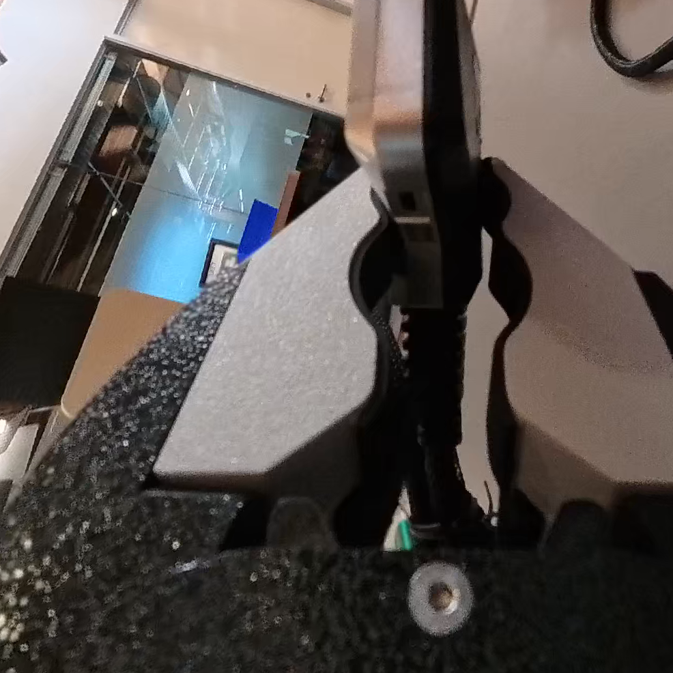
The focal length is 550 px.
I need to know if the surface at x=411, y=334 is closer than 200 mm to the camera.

yep

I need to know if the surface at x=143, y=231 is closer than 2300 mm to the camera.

nope

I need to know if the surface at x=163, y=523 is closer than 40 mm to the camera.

nope

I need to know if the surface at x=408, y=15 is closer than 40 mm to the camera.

nope

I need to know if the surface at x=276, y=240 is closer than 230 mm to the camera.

yep

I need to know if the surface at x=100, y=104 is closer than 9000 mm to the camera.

yep

